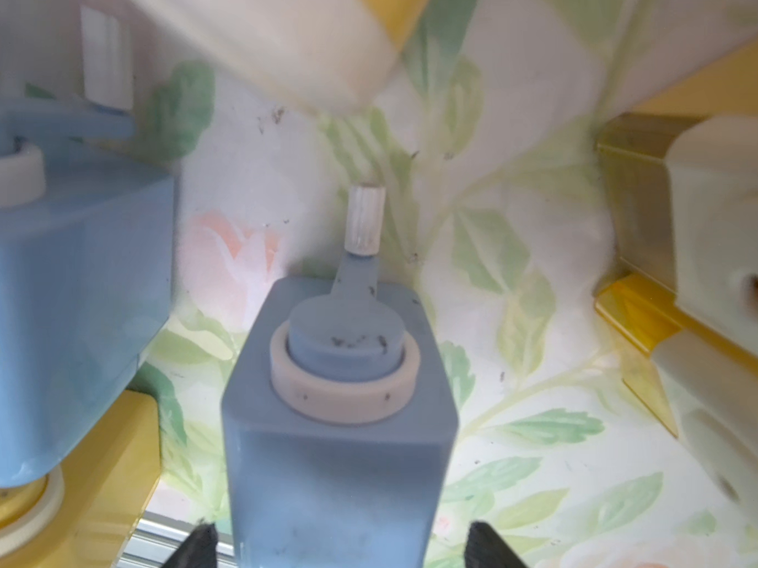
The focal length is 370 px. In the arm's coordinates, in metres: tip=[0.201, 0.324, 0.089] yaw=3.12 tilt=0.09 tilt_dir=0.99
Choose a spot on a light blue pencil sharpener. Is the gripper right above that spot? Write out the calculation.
Light blue pencil sharpener: pixel (338, 401)
Where the gripper would land: (344, 537)
Offset right in the picture ≈ -0.002 m
Offset up in the picture ≈ 0.040 m
Picture right, in the arm's axes = (cos(yaw), sin(yaw)) = (cos(3.12), sin(3.12)) = (-1.000, 0.022)
Picture up, in the arm's axes = (-sin(yaw), cos(yaw)) = (-0.022, -1.000)
Move = offset right × picture right + offset up × picture up = -0.002 × (-1.000, 0.022) + 0.040 × (-0.022, -1.000) = (0.001, -0.040) m
Goal = tip + move = (0.201, 0.324) + (0.001, -0.040) = (0.202, 0.284) m
Distance to move = √(0.001² + (-0.040)²) = 0.040 m
Lined up (within 0.02 m)? 0.040 ≥ 0.02, so no
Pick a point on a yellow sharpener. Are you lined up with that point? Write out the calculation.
Yellow sharpener: pixel (0, 559)
Where the gripper would land: (344, 537)
Offset right in the picture ≈ -0.101 m
Offset up in the picture ≈ -0.018 m
Picture right, in the arm's axes = (cos(yaw), sin(yaw)) = (cos(3.12), sin(3.12)) = (-1.000, 0.022)
Picture up, in the arm's axes = (-sin(yaw), cos(yaw)) = (-0.022, -1.000)
Move = offset right × picture right + offset up × picture up = -0.101 × (-1.000, 0.022) + (-0.018) × (-0.022, -1.000) = (0.101, 0.016) m
Goal = tip + move = (0.201, 0.324) + (0.101, 0.016) = (0.302, 0.340) m
Distance to move = √(0.101² + 0.016²) = 0.102 m
Lined up (within 0.02 m)? 0.102 ≥ 0.02, so no
